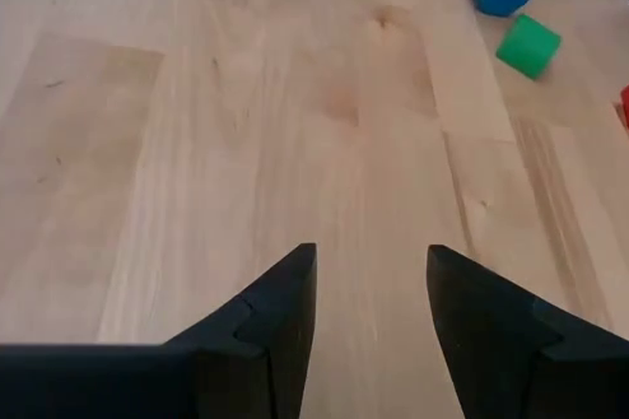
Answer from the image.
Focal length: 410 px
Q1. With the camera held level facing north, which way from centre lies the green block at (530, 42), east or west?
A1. east

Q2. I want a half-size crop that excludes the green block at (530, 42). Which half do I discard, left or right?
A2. right

